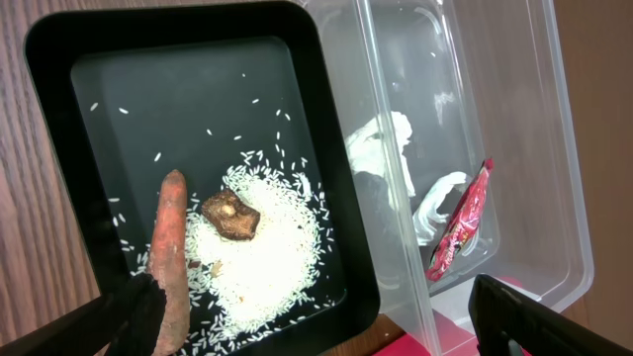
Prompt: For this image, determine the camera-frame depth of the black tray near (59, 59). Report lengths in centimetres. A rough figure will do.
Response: 21 cm

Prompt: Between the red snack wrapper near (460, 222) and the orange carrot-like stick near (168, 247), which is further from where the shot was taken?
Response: The red snack wrapper

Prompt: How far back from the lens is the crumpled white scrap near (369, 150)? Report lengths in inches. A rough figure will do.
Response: 11 in

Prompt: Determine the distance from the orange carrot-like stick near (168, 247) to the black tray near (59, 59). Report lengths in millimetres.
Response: 145 mm

